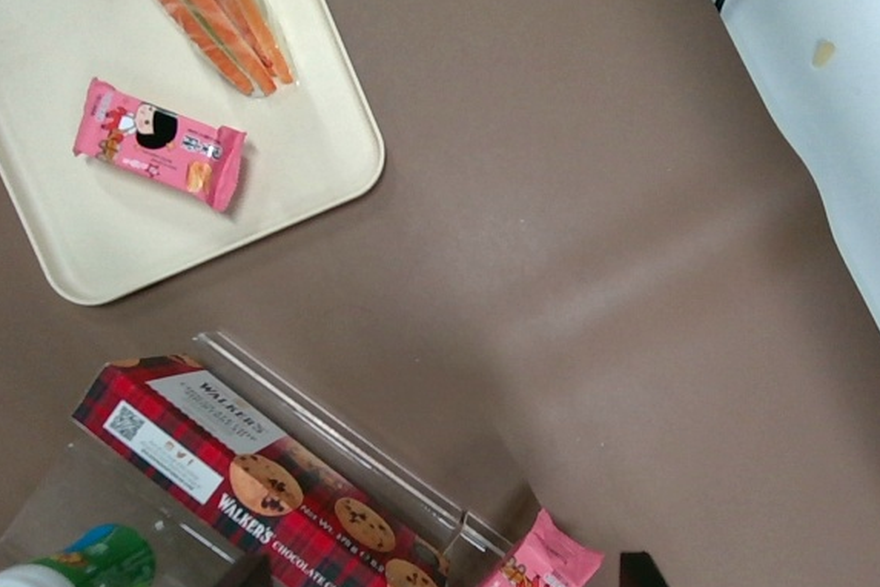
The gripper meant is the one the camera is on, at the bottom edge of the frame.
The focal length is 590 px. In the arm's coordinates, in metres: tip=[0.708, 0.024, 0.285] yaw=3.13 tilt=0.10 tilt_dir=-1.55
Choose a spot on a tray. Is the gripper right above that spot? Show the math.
Tray: pixel (108, 231)
Spot straight below the gripper: (480, 413)
Gap right in the image ≈ -0.274 m
Gap up in the image ≈ 0.142 m
Image right, in the arm's axes = (cos(yaw), sin(yaw)) = (cos(3.13), sin(3.13)) = (-1.000, 0.012)
Image up, in the arm's axes = (-sin(yaw), cos(yaw)) = (-0.012, -1.000)
Move = gap right * image right + gap up * image up = -0.274 * (-1.000, 0.012) + 0.142 * (-0.012, -1.000) = (0.272, -0.145) m
New position = tip + move = (0.708, 0.024) + (0.272, -0.145) = (0.980, -0.121) m
Distance to move = sqrt(0.272^2 + (-0.145)^2) = 0.308 m
Lined up (within 0.02 m)? 0.308 >= 0.02, so no
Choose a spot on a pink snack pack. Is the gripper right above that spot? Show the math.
Pink snack pack: pixel (163, 146)
Spot straight below the gripper: (480, 413)
Gap right in the image ≈ -0.211 m
Gap up in the image ≈ 0.192 m
Image right, in the arm's axes = (cos(yaw), sin(yaw)) = (cos(3.13), sin(3.13)) = (-1.000, 0.012)
Image up, in the arm's axes = (-sin(yaw), cos(yaw)) = (-0.012, -1.000)
Move = gap right * image right + gap up * image up = -0.211 * (-1.000, 0.012) + 0.192 * (-0.012, -1.000) = (0.209, -0.195) m
New position = tip + move = (0.708, 0.024) + (0.209, -0.195) = (0.917, -0.171) m
Distance to move = sqrt(0.209^2 + (-0.195)^2) = 0.286 m
Lined up (within 0.02 m)? 0.286 >= 0.02, so no
